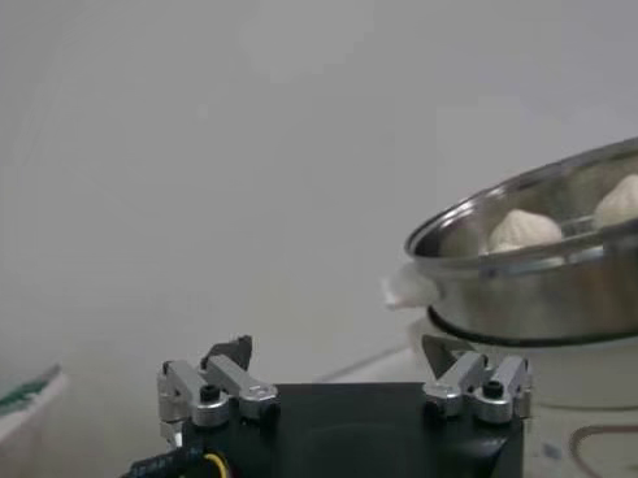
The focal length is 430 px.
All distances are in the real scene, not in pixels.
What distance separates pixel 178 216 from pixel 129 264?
11.2 centimetres

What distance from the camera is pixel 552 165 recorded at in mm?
497

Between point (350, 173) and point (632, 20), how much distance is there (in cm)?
50.3

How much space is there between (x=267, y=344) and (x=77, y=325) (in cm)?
31.0

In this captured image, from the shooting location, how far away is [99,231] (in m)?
0.667

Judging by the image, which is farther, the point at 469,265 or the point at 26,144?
the point at 26,144

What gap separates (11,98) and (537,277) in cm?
73.9

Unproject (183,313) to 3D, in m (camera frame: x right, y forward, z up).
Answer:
(-0.221, 0.693, -0.122)

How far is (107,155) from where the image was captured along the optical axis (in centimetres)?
65.2

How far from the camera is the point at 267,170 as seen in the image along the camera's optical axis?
66.9cm

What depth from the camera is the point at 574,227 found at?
489 mm

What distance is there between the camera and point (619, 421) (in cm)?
28.8

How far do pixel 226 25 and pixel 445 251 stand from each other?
45.9 cm

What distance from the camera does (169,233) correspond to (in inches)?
26.53

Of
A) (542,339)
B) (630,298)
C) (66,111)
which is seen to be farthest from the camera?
(66,111)

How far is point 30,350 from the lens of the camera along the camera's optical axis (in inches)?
27.05

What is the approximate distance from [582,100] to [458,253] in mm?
393

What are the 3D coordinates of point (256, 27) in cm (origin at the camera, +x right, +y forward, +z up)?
(-9.3, 63.8, 31.6)

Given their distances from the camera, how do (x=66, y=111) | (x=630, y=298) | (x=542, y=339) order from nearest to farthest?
1. (x=630, y=298)
2. (x=542, y=339)
3. (x=66, y=111)

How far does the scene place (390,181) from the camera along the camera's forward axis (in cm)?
68.2

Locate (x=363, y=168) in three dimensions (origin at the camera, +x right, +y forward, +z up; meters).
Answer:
(0.070, 0.677, 0.112)

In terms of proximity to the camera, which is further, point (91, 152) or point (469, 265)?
point (91, 152)
